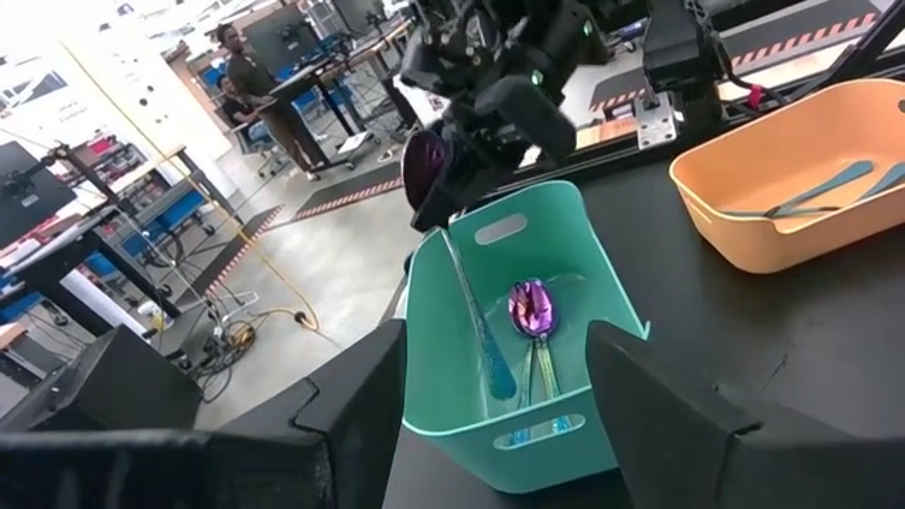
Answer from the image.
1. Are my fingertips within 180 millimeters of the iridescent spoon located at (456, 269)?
no
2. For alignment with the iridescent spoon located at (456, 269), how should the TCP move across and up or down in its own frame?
left: 12 millimeters; down: 134 millimeters
